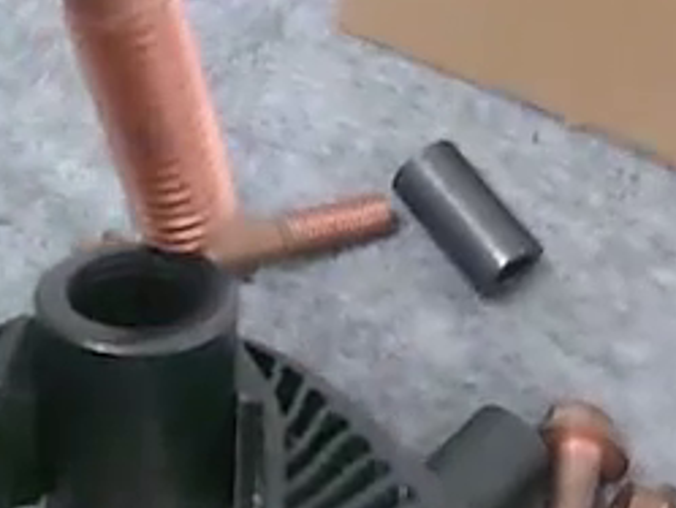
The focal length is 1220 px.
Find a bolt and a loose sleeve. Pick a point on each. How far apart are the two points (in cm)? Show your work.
Bolt: at (120, 23), depth ≈ 11.7 cm
Loose sleeve: at (465, 213), depth ≈ 27.6 cm
Difference in the image plane ≈ 7.2 cm
Depth difference = 27.6 - 11.7 = 15.9 cm
Straight-line distance = √(difference in the image plane² + depth difference²) = √(7.2² + 15.9²) = 17.5 cm
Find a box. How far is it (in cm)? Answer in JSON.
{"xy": [669, 23], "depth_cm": 26.8}
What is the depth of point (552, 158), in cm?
30.7
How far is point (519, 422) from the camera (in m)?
0.246
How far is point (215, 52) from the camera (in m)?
0.317
